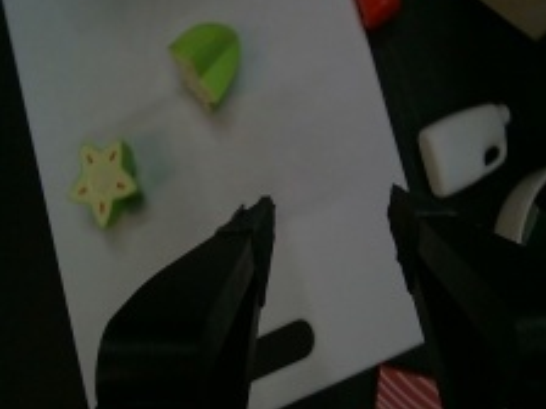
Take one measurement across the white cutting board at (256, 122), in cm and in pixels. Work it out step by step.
Real span ≈ 27.2 cm
Endpoints: (39, 169), (380, 97)
Span in the image = √((380 - 39)² + (169 - 97)²) = 349 px
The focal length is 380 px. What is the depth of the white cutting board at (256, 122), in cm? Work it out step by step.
Depth = focal length · real span / span in the image = 380 · 27.2 / 349 = 29.6 cm
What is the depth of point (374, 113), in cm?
29.7
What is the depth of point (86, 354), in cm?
29.6
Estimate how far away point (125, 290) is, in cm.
29.7
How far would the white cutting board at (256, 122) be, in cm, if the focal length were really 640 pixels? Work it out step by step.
Depth = focal length · real span / span in the image = 640 · 27.2 / 349 = 49.9 cm
